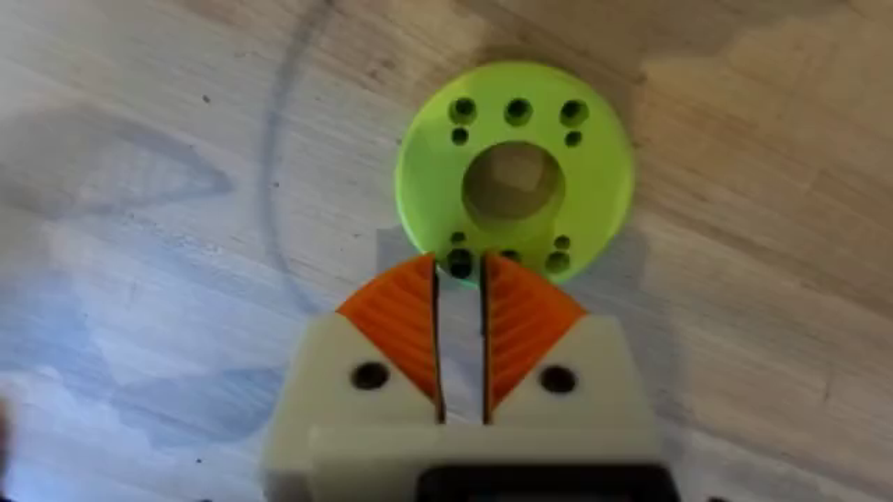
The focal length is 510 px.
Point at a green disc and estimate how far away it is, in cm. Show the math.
Pixel: (516, 161)
Edge pixels: (396, 167), (632, 175)
Size in the image = sqrt((632 - 396)^2 + (175 - 167)^2) = 236 px
Real size: about 8.5 cm
Depth = focal length * real size / size in the image = 510 * 8.5 / 236 = 18.4 cm
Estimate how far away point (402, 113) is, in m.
0.20
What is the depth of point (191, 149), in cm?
20.8
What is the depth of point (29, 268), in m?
0.24
